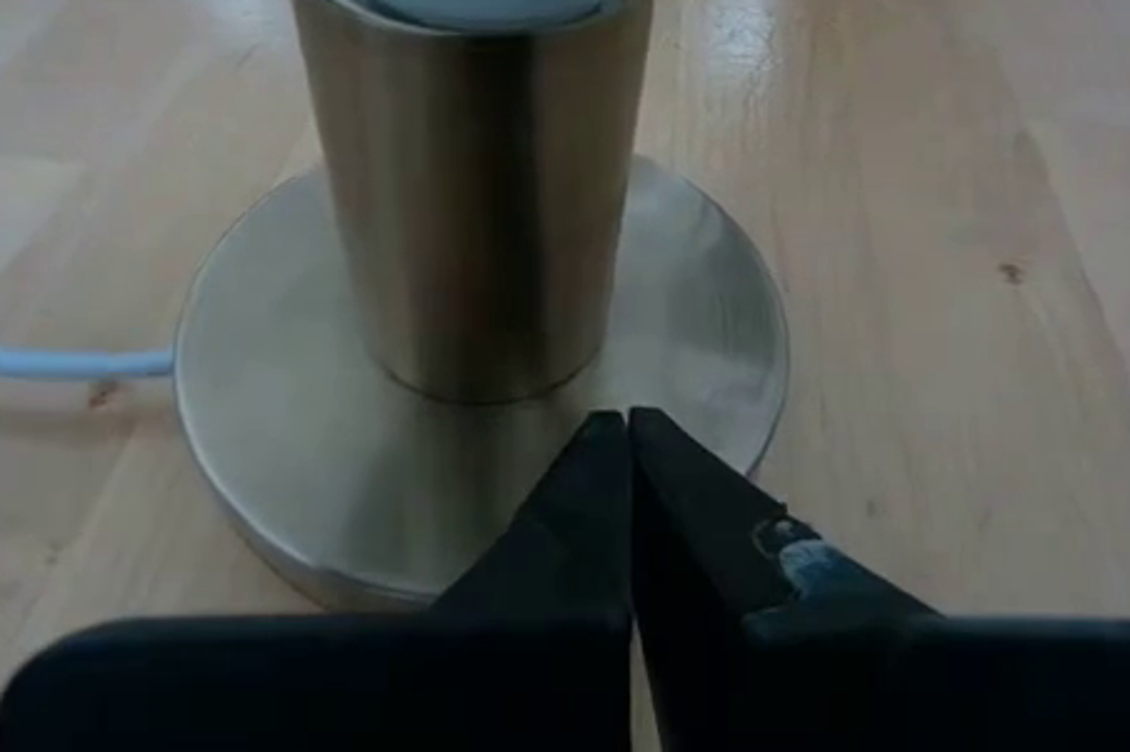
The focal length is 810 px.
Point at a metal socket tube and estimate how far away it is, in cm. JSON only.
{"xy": [478, 123], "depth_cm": 8.7}
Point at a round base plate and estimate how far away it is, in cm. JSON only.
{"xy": [373, 478], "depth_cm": 11.9}
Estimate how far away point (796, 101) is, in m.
0.203
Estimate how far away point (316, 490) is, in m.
0.118
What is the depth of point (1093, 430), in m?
0.140
